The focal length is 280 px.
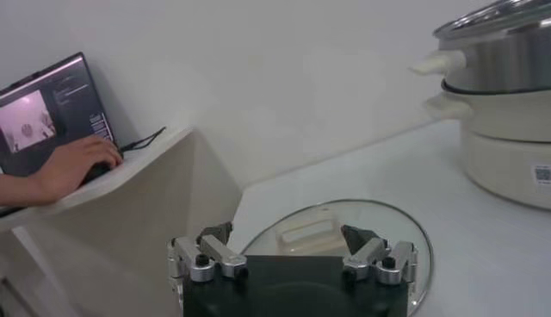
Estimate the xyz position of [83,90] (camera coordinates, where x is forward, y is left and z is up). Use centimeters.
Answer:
(64.6, 44.5, 15.8)

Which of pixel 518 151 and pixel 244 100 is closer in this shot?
pixel 518 151

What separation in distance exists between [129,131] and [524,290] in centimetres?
77.4

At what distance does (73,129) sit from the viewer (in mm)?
663

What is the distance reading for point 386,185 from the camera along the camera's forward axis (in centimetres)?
49.0

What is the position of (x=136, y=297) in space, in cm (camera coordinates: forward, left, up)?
(88.9, 44.4, -43.6)

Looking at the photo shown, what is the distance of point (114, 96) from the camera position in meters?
0.684

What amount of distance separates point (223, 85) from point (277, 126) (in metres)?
0.157

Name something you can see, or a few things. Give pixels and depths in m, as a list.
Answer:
- steamer (503, 52): 0.269 m

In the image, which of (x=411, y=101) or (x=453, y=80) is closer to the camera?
(x=453, y=80)

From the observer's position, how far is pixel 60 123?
66.7cm

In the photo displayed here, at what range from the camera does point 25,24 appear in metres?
0.646

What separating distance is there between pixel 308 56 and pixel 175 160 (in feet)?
1.356

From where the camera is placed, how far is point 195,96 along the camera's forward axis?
0.669 meters

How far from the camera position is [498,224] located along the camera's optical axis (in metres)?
0.325

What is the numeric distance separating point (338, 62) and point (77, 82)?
59.8cm

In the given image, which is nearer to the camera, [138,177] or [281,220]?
[281,220]

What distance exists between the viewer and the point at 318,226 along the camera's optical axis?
1.209 feet
